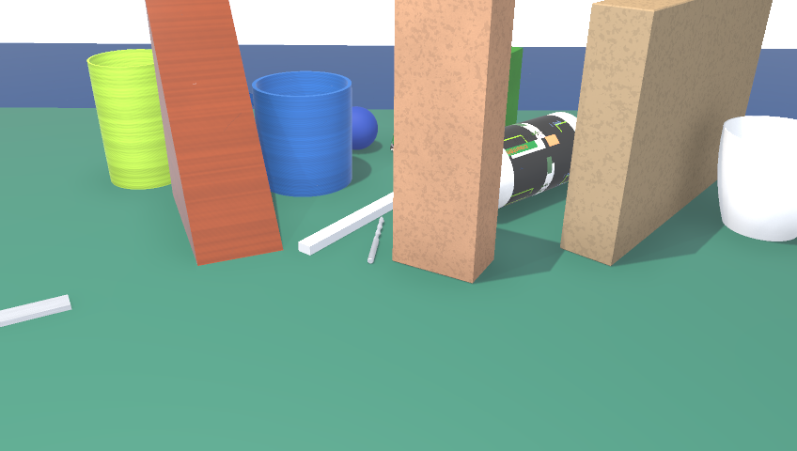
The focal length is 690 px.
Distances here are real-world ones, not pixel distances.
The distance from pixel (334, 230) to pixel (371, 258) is 4.7cm.
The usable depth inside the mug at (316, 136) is 8.3cm.
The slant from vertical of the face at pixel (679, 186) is 0 degrees.
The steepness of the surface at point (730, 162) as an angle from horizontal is 85 degrees.
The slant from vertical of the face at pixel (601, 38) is 0 degrees.
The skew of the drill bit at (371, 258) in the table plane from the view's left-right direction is 84 degrees.
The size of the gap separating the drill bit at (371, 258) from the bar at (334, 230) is 0.6cm.
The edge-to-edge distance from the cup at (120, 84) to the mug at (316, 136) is 3.9cm.
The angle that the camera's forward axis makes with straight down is 64 degrees.
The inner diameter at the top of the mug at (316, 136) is 7.7cm.
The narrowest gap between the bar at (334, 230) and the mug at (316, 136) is 4.8cm.
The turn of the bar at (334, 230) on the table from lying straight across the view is 54 degrees.
